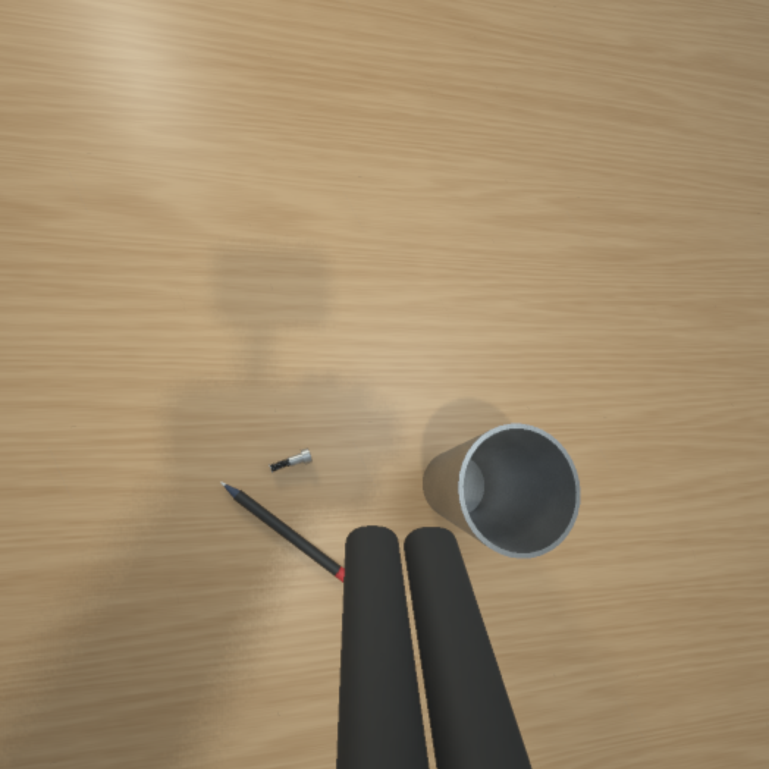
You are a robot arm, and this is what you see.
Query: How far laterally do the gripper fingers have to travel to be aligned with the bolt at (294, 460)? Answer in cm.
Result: Something like 5.8cm left.
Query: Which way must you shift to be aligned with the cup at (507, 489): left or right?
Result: Right, judging by the image.
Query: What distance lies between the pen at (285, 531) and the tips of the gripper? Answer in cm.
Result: 24.6cm.
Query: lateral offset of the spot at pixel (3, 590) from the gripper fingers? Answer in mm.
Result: That's 252mm left.
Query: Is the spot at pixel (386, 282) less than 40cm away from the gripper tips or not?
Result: Yes.
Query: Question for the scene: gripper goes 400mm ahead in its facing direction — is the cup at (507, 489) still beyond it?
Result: No.
